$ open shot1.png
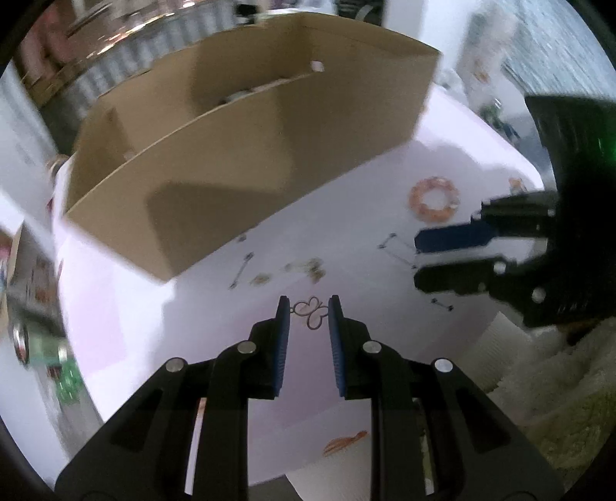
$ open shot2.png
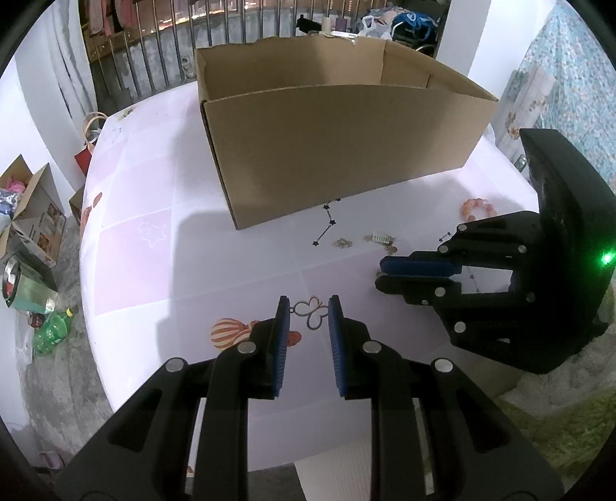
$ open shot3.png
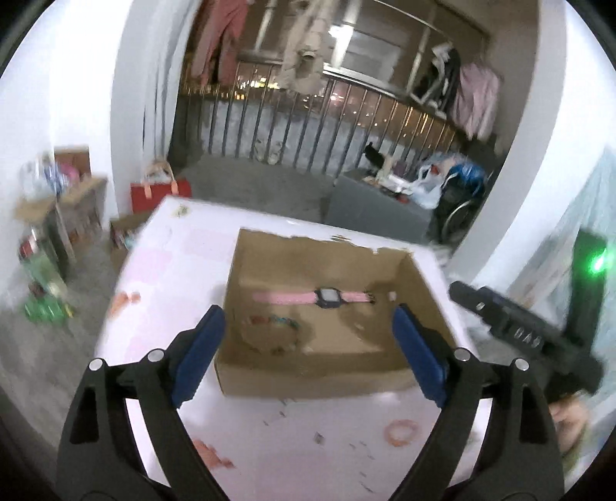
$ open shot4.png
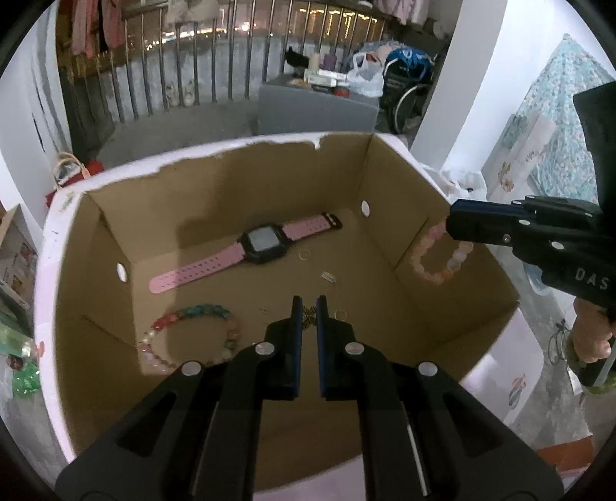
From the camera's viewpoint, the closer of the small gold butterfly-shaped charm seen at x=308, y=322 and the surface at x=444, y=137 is the small gold butterfly-shaped charm seen at x=308, y=322.
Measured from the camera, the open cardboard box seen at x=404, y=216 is 22.2 centimetres away.
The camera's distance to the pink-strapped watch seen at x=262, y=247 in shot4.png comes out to 23.4 centimetres.
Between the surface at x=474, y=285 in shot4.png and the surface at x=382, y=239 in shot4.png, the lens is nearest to the surface at x=474, y=285 in shot4.png.
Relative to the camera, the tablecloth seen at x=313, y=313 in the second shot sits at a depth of 15.8 centimetres.
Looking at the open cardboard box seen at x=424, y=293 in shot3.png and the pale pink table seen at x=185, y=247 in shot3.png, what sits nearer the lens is the open cardboard box.
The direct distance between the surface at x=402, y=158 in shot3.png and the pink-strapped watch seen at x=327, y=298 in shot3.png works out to 220.1 centimetres.
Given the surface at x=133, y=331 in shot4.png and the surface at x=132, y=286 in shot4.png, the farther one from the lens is the surface at x=132, y=286 in shot4.png.
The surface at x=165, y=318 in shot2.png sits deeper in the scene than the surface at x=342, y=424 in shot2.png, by 2.5 centimetres.
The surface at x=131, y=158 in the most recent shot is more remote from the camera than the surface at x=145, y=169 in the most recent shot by 77.1 centimetres.
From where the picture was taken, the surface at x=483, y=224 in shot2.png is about 14.3 centimetres away.
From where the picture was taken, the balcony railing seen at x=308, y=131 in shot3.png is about 203.0 centimetres away.
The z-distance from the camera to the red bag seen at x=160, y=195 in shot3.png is 101.4 centimetres.
